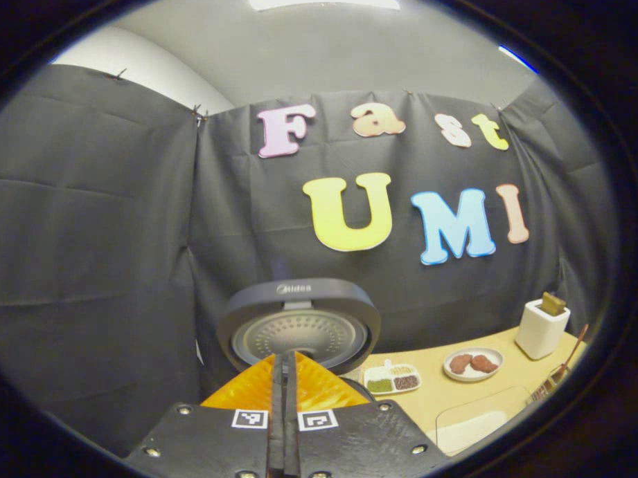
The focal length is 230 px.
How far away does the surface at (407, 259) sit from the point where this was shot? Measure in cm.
Maybe 80.2 cm.

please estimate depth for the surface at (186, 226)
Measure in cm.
I'd estimate 91.9 cm.

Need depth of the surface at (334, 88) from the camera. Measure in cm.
Somewhere near 222.6 cm.

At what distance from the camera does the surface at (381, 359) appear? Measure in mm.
It's roughly 685 mm from the lens.

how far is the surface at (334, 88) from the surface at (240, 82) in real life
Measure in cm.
Estimated: 128.5 cm.

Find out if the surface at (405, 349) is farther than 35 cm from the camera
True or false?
true

